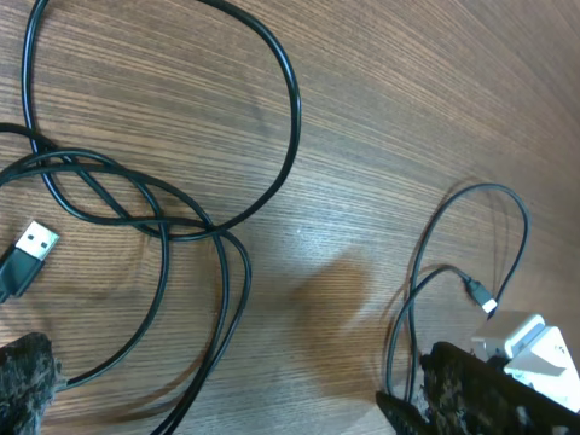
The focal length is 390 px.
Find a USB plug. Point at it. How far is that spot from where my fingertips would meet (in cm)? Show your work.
Where the fingertips would meet: at (241, 357), depth ≈ 9.5 cm
USB plug: at (19, 265), depth ≈ 15.7 cm
Ahead = object depth - fingertip depth = 15.7 - 9.5 = 6.2 cm
Right of the fingertips ≈ -9.0 cm
Down from the fingertips ≈ -1.5 cm
Distance = √(ahead² + right² + down²) = √(6.2² + (-9.0)² + (-1.5)²) = 11.0 cm
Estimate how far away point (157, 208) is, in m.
0.19
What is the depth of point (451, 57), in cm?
29.1
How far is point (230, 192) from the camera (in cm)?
21.1
